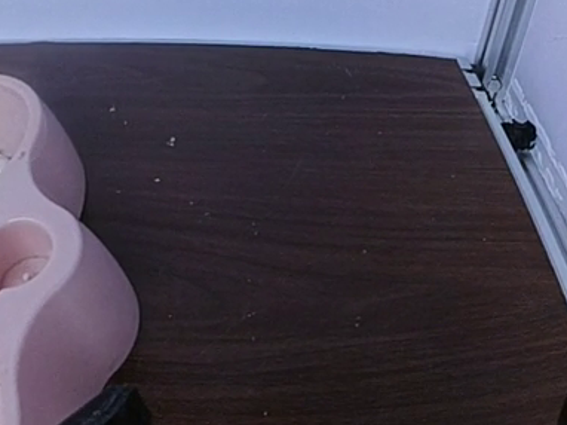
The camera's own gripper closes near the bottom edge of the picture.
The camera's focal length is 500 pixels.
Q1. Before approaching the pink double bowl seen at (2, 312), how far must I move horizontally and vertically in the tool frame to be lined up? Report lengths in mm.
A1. Left by 125 mm and down by 23 mm.

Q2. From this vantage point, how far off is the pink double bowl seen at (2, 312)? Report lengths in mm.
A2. 144 mm.

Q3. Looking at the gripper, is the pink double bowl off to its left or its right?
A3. Left.

